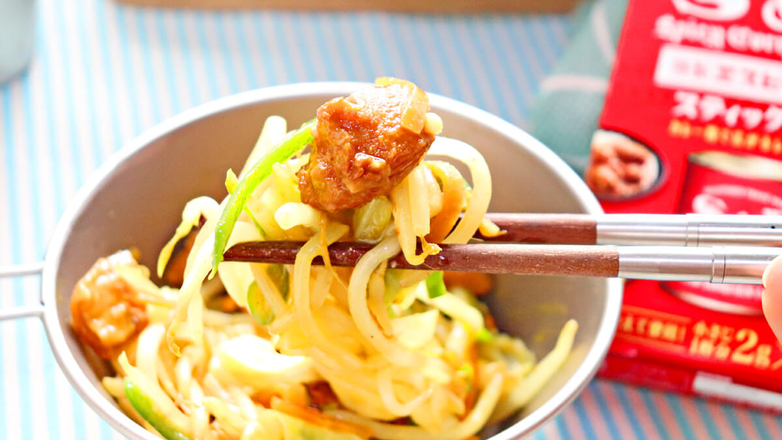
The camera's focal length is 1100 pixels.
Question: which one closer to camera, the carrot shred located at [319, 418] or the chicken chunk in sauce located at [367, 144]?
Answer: The chicken chunk in sauce is in front.

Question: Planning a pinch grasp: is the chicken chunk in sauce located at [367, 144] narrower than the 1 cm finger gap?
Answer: No.

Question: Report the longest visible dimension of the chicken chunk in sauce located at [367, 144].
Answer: Looks like 3.3 cm.

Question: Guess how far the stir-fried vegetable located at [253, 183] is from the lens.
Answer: Looks like 22.9 cm.

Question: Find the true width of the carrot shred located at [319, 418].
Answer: Close to 0.3 cm.

